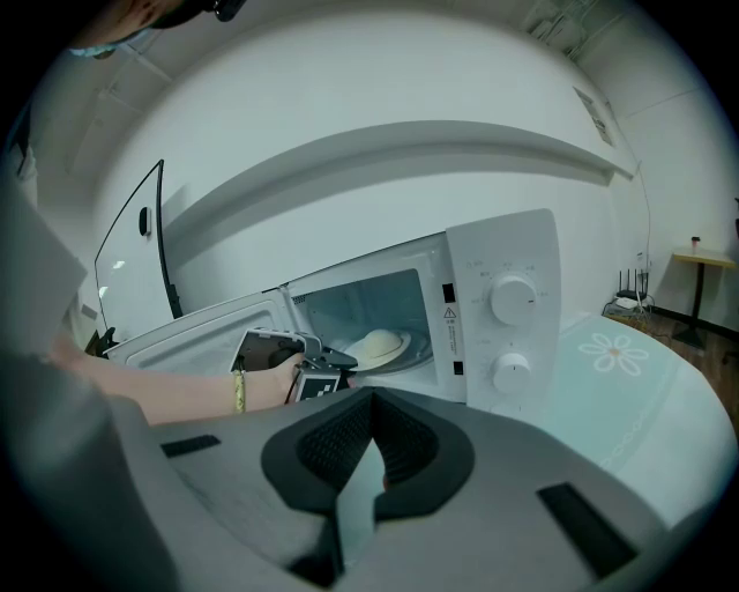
Could you estimate how far the spot at pixel (323, 207) is from the camera? Answer in cm. -> 67 centimetres
What's the depth to the spot at pixel (373, 313)? Answer in cm. -> 57 centimetres
Estimate the distance between the camera and the microwave at (504, 306). Answer in cm. -> 13 centimetres
Less than 100 centimetres between the lens and the spot at pixel (239, 276)? Reply YES or NO. -> YES
which is deeper the dish at (375, 343) or the spot at pixel (358, 310) -> the spot at pixel (358, 310)
